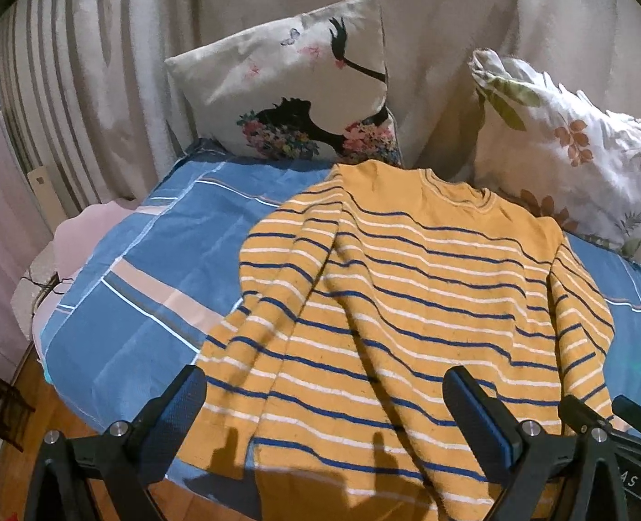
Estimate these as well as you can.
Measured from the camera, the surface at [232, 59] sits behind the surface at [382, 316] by 3.3 inches.
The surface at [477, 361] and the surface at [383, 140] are 14.3 inches apart.
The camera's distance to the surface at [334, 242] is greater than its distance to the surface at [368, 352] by 4.0 inches.
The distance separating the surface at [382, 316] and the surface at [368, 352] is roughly 1.8 inches.
